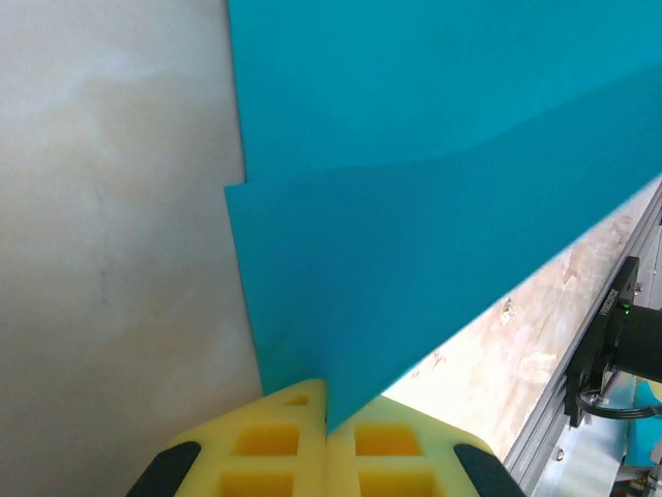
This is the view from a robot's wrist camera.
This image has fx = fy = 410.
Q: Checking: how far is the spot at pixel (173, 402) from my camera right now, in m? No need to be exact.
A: about 0.08 m
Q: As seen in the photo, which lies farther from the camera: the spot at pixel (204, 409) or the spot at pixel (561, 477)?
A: the spot at pixel (561, 477)
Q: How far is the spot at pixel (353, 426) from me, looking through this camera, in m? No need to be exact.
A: about 0.07 m
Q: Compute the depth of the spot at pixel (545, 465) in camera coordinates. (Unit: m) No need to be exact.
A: about 0.31 m
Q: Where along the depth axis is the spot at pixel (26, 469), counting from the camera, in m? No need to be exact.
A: about 0.06 m
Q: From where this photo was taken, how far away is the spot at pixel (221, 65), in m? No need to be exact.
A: about 0.07 m
